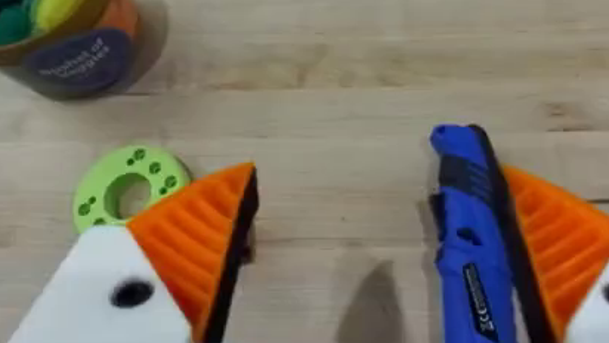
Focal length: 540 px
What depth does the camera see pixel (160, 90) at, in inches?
I'd say 19.5 in.
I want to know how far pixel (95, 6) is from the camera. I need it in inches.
Roughly 17.0 in from the viewpoint.
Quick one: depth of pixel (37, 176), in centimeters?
Looks like 48.5 cm.
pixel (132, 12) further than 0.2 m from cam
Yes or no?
yes
